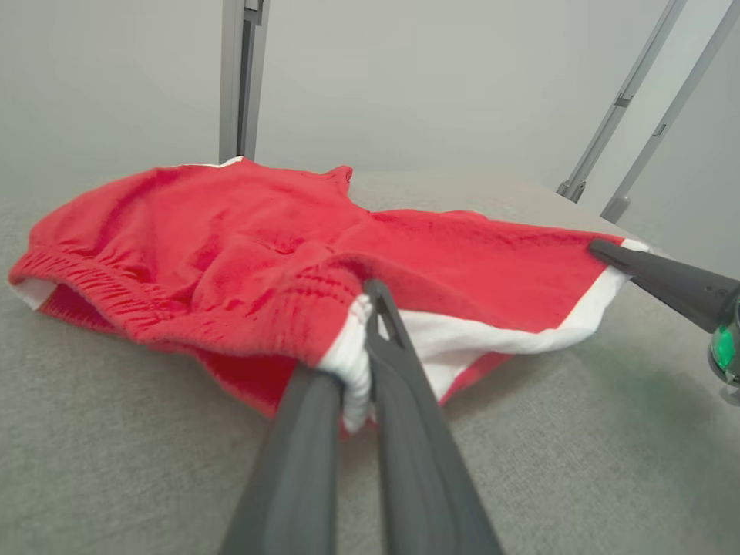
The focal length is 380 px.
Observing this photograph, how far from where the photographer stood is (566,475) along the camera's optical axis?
0.19m

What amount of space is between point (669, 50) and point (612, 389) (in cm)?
124.6

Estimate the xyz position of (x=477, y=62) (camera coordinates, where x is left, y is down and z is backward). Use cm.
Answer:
(-22.3, -44.5, -76.2)

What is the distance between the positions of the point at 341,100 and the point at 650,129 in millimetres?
955

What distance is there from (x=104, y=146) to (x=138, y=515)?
578mm

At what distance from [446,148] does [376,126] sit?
0.687 ft

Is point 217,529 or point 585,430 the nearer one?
point 217,529

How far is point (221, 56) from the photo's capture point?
53.9 centimetres

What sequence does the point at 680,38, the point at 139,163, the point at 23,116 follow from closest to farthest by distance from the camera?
the point at 23,116 → the point at 139,163 → the point at 680,38

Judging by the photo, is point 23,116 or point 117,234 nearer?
point 117,234

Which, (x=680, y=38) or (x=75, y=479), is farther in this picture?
(x=680, y=38)

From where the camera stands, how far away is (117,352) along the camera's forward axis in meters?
0.17

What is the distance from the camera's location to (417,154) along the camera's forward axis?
84.1 cm

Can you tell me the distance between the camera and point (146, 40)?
0.48m

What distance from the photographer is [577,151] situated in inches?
44.77

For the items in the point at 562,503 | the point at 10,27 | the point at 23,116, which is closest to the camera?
the point at 562,503

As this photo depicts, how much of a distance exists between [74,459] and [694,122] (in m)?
1.47

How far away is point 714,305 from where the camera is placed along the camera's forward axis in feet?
0.67

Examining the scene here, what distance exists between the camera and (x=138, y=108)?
20.73 inches

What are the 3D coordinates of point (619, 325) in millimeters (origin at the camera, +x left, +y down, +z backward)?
(-203, 39, -305)

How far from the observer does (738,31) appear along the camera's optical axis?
37.77 inches

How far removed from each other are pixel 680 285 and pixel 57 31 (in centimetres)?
68.0

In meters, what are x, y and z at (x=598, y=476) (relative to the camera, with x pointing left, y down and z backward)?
(-0.118, 0.103, -0.195)
